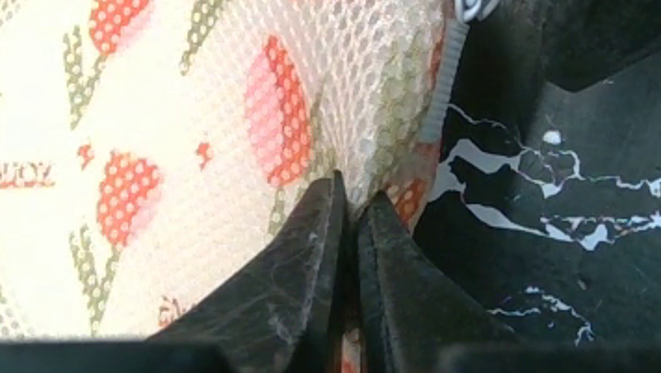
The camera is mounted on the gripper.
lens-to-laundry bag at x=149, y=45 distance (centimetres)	17.9
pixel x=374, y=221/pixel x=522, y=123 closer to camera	pixel x=374, y=221
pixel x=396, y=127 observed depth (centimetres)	13.5
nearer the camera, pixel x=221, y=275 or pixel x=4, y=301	pixel x=221, y=275
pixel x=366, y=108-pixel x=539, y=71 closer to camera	pixel x=366, y=108
